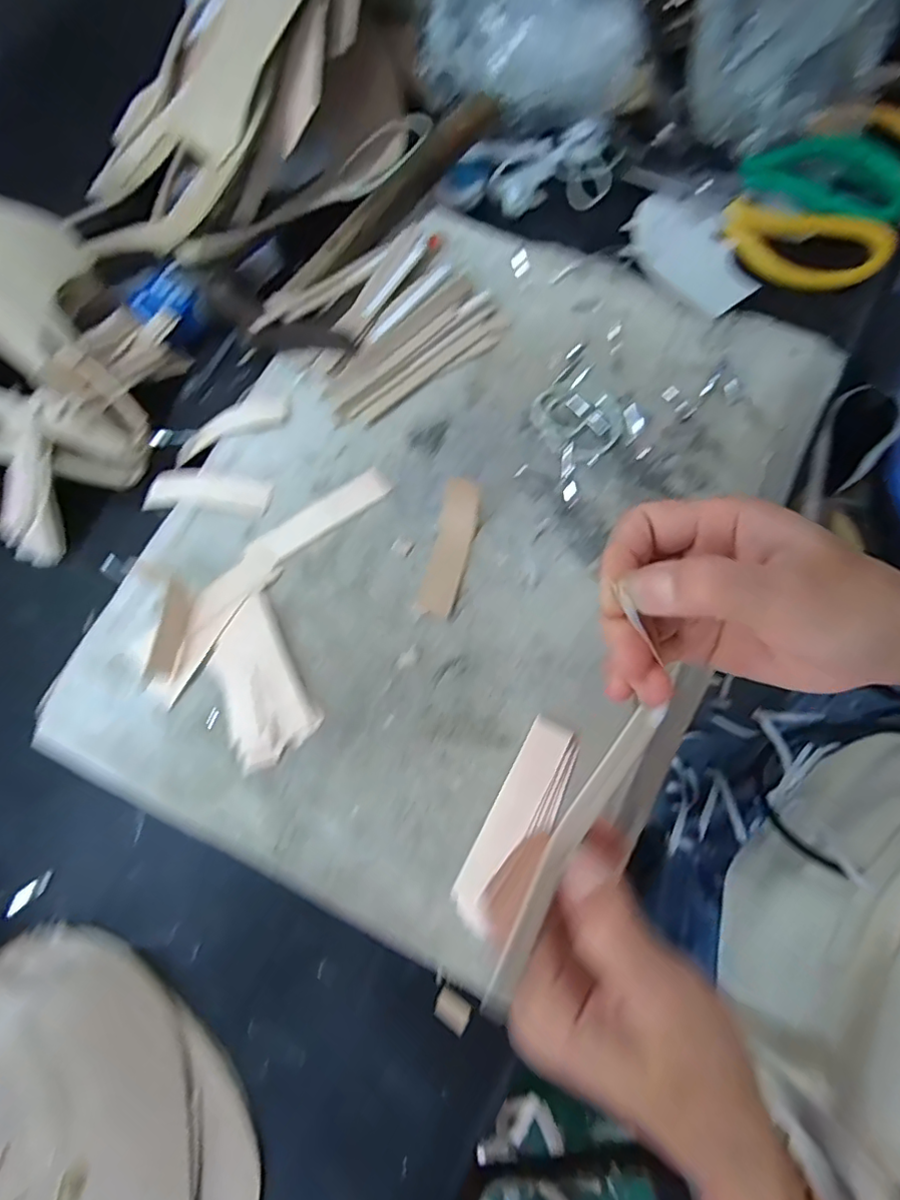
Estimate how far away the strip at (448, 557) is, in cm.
31.5
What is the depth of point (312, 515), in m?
0.324
